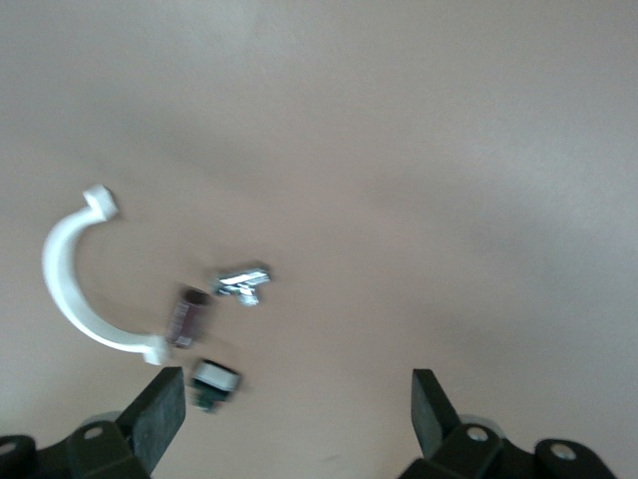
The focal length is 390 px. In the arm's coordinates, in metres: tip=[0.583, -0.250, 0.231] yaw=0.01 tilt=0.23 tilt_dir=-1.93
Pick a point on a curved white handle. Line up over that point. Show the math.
Curved white handle: pixel (61, 241)
Where the gripper would land: (331, 235)
Offset right in the picture ≈ -0.281 m
Offset up in the picture ≈ -0.004 m
Picture right, in the arm's axes = (cos(yaw), sin(yaw)) = (cos(0.01), sin(0.01)) = (1.000, 0.010)
Picture up, in the arm's axes = (-sin(yaw), cos(yaw)) = (-0.010, 1.000)
Move = offset right · picture right + offset up · picture up = -0.281 · (1.000, 0.010) + (-0.004) · (-0.010, 1.000) = (-0.281, -0.007) m
New position = tip + move = (0.583, -0.250) + (-0.281, -0.007) = (0.302, -0.257) m
Length of the move = √((-0.281)² + (-0.007)²) = 0.281 m
Lined up already (within 0.02 m)? 0.281 ≥ 0.02, so no
